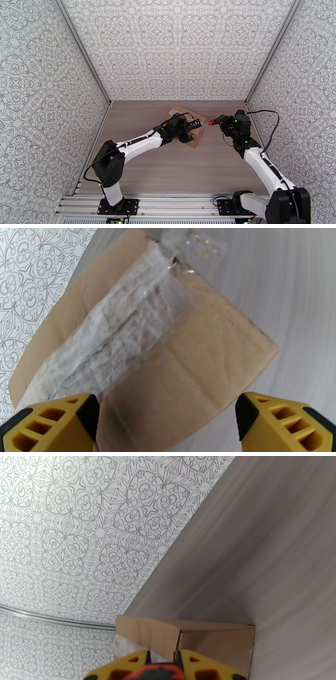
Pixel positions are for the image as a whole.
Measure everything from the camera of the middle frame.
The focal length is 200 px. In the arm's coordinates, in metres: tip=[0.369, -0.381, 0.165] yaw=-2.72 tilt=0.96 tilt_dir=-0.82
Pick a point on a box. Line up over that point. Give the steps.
Box: pixel (191, 362)
Going straight down, the gripper lands at: (167, 407)
Gap right in the picture ≈ 0.013 m
Gap up in the picture ≈ 0.022 m
Picture right, in the arm's axes = (cos(yaw), sin(yaw)) = (cos(-2.72), sin(-2.72)) = (-0.912, -0.409)
Picture up, in the arm's axes = (-sin(yaw), cos(yaw)) = (0.409, -0.912)
Move = gap right × picture right + gap up × picture up = 0.013 × (-0.912, -0.409) + 0.022 × (0.409, -0.912) = (-0.003, -0.025) m
Target = tip + move = (0.369, -0.381) + (-0.003, -0.025) = (0.366, -0.406) m
Length of the move = √((-0.003)² + (-0.025)²) = 0.025 m
Lined up already (within 0.02 m)? 0.025 ≥ 0.02, so no
